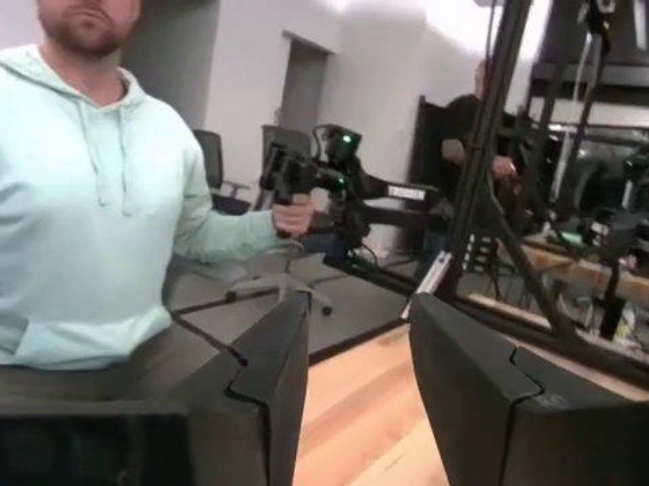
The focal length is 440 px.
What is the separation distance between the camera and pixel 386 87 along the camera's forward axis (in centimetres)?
446.4

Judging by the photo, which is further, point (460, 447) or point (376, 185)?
point (376, 185)

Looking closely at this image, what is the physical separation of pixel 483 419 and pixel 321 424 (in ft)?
1.283

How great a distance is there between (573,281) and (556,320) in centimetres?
100.5

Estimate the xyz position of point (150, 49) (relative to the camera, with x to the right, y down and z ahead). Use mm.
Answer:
(-1695, -1896, 4261)

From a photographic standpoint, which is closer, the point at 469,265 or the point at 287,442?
the point at 287,442

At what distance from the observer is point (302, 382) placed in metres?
0.091

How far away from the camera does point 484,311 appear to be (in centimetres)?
81.5

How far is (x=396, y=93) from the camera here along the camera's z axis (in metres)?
4.409

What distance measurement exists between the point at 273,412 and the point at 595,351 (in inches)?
30.13

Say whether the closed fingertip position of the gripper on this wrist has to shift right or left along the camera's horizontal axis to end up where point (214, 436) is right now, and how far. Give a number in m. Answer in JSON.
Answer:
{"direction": "left", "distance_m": 0.022}

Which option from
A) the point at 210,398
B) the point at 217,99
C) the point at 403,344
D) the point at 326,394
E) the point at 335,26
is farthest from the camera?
the point at 335,26

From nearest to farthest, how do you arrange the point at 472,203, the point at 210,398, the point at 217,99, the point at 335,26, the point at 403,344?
the point at 210,398, the point at 403,344, the point at 472,203, the point at 217,99, the point at 335,26

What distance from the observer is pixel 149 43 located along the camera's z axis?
4.260 m

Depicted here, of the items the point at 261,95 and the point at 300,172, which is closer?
the point at 300,172

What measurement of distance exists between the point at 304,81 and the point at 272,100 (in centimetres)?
53.5

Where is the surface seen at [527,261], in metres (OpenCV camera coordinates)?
(0.346, 0.031, 0.742)

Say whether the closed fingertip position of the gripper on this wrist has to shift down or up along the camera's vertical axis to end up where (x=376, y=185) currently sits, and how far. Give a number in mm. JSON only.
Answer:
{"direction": "up", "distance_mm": 135}

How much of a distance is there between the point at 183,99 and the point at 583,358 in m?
4.220

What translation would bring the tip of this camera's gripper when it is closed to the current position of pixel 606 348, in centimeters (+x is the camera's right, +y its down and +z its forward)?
(45.1, 15.6, 60.2)

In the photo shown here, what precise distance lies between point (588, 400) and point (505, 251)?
759 millimetres

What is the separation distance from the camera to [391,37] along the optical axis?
4407mm

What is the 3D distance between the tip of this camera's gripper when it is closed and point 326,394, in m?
0.397

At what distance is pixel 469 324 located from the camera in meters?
0.082

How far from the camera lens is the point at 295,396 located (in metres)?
0.083

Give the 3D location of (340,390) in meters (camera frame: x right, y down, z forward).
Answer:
(0.018, 0.165, 0.492)

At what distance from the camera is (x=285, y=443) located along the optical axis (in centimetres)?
7.6
